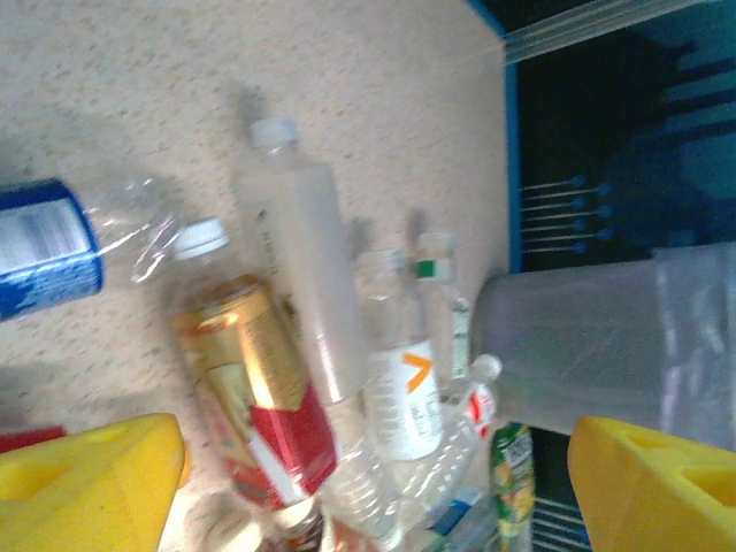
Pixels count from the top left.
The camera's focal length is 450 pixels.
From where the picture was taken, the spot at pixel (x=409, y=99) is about 50.7 centimeters away.
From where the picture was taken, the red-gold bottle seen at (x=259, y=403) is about 25.8 centimeters away.
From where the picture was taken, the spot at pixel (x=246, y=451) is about 26.3 centimeters away.
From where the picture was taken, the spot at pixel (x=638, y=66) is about 68.3 centimeters away.
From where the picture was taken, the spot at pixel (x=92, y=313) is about 24.6 centimeters away.
